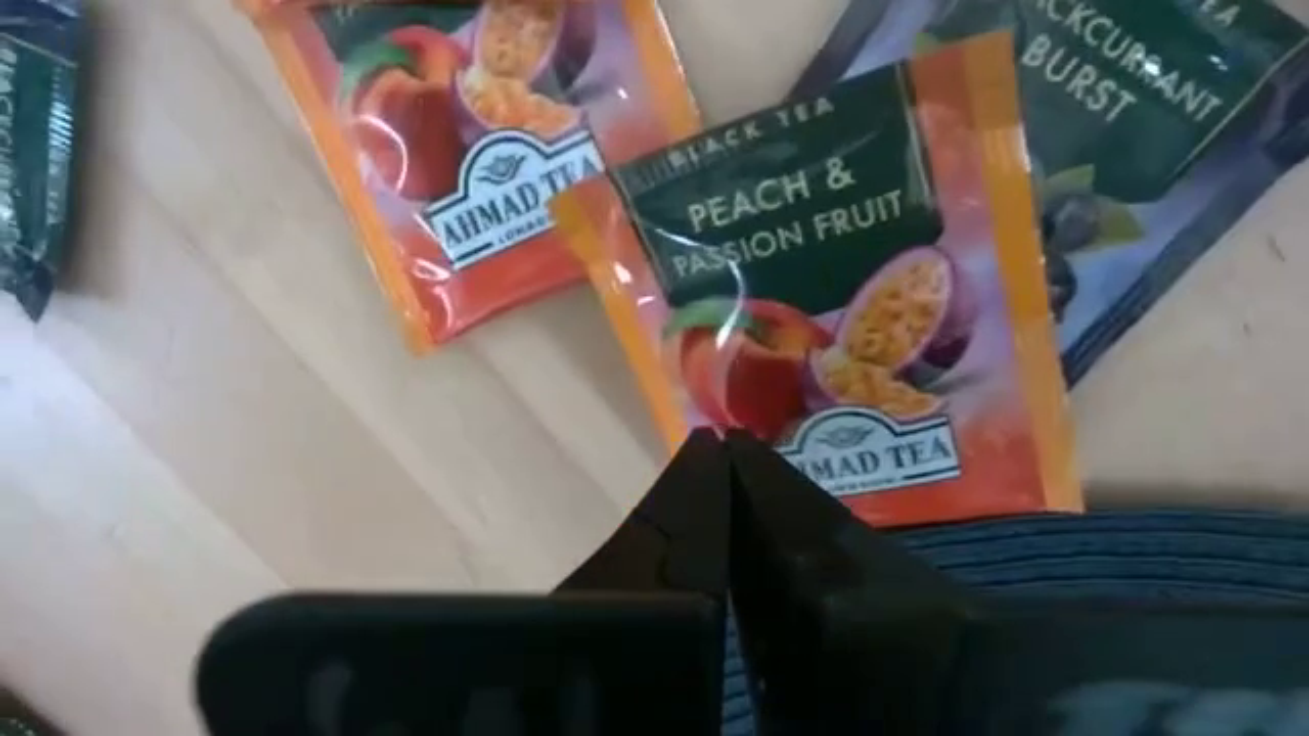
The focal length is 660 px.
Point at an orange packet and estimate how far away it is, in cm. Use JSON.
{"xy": [870, 461], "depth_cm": 11.1}
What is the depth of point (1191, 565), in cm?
11.2
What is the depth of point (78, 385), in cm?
14.8
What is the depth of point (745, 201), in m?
0.098
